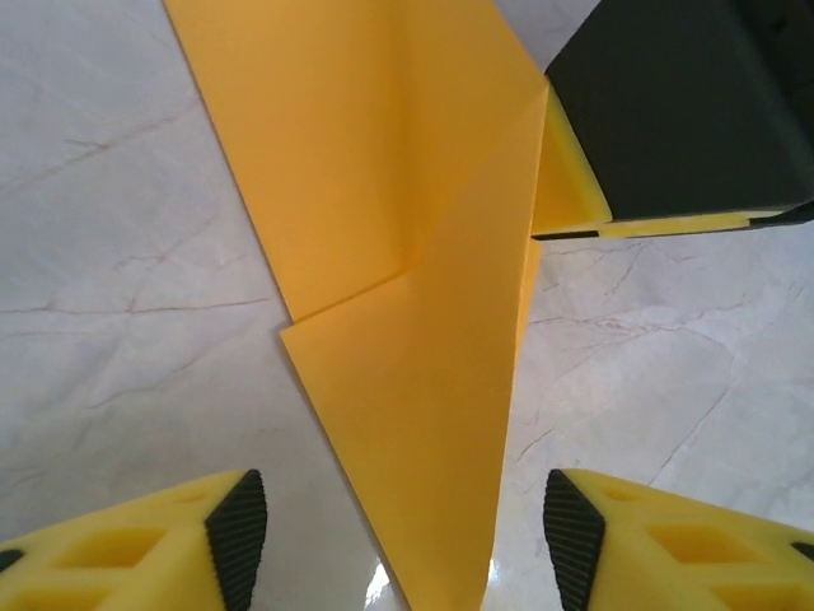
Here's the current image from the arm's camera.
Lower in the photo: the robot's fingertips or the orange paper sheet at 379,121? The robot's fingertips.
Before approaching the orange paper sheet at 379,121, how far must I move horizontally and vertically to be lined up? Left 0.7 cm, then up 5.6 cm.
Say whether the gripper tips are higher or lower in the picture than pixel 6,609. Higher.
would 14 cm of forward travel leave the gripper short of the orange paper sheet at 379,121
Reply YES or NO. NO.
